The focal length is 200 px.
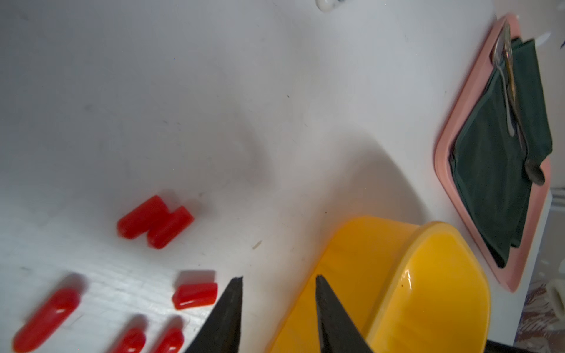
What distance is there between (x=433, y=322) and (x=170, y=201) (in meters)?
0.25

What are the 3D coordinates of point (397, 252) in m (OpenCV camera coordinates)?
(0.068, 0.043, 0.114)

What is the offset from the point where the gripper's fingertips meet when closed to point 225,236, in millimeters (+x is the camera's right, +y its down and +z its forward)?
(-35, -12, 33)

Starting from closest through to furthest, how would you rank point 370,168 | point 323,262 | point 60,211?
point 60,211 < point 323,262 < point 370,168

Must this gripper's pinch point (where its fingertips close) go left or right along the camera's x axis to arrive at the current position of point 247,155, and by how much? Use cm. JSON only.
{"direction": "left", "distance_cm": 2.2}

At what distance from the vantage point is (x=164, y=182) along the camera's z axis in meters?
0.11

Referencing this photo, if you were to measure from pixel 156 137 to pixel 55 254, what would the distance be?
0.07m

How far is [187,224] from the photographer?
111 millimetres

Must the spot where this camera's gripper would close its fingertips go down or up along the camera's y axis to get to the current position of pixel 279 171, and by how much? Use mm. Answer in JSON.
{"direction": "up", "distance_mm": 52}

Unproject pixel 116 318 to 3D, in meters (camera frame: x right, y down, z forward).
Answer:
(-0.087, 0.072, 0.104)

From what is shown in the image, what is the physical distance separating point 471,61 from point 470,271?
25.8 cm

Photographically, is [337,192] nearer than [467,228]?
Yes

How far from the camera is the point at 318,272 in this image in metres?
0.15

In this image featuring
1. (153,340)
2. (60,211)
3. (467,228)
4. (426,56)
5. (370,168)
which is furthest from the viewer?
(467,228)

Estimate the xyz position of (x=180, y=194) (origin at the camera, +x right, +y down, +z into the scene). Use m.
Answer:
(-0.057, 0.012, 0.114)

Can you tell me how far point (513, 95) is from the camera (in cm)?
31.4

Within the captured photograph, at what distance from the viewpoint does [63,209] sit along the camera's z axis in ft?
0.30

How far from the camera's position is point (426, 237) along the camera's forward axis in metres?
0.12

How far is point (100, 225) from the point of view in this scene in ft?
0.33

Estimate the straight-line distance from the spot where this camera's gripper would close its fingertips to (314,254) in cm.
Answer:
7.3

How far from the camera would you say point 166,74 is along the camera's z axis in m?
0.11

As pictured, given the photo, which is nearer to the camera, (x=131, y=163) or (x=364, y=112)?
(x=131, y=163)

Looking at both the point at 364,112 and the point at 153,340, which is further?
the point at 364,112

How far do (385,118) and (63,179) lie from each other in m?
0.23

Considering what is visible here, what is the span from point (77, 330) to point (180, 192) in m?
0.08

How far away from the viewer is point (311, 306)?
0.460 feet

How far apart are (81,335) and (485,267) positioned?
0.50 meters
